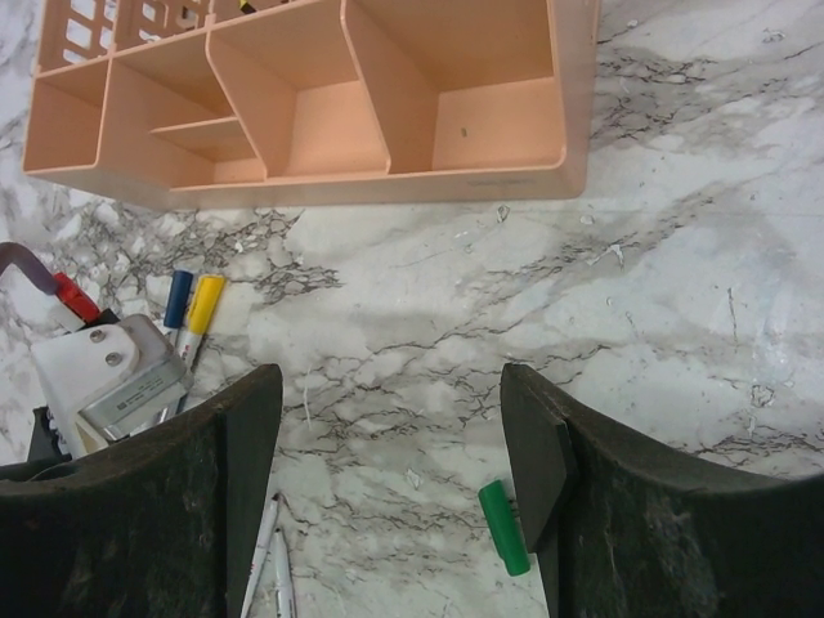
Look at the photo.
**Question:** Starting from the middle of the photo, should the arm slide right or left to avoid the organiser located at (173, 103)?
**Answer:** right

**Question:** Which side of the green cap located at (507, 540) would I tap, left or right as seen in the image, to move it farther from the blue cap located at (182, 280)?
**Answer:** left

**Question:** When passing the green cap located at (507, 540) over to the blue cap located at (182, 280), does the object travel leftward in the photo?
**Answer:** yes

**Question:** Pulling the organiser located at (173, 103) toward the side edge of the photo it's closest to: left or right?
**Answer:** left

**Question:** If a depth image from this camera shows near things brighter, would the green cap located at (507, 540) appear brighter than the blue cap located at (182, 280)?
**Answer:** yes

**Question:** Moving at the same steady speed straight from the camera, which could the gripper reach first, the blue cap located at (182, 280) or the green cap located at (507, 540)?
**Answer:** the green cap

